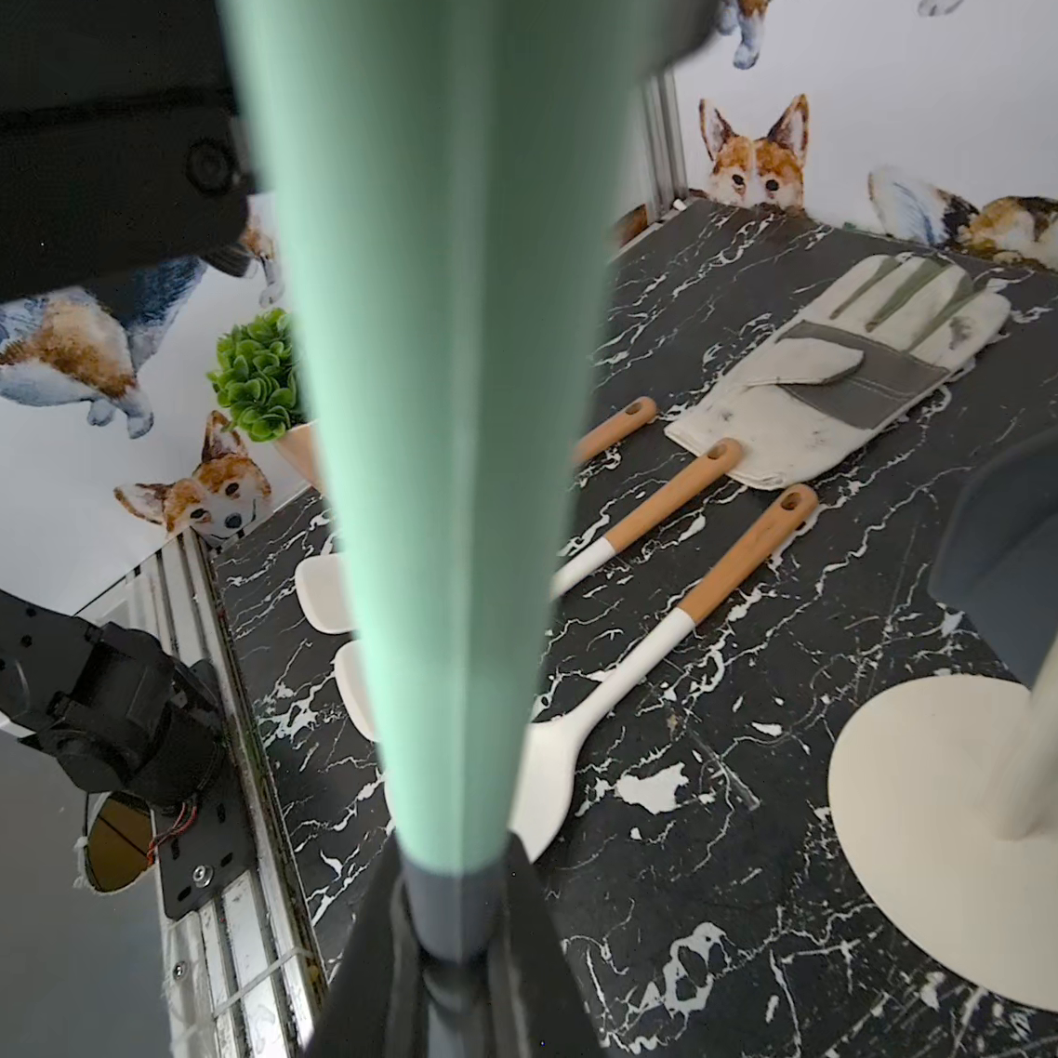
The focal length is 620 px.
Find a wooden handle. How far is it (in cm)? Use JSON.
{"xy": [798, 502], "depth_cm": 44.3}
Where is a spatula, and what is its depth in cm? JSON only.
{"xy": [556, 738], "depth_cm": 39.7}
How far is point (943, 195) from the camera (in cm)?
54.6
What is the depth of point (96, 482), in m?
0.69
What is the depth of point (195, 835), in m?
0.47
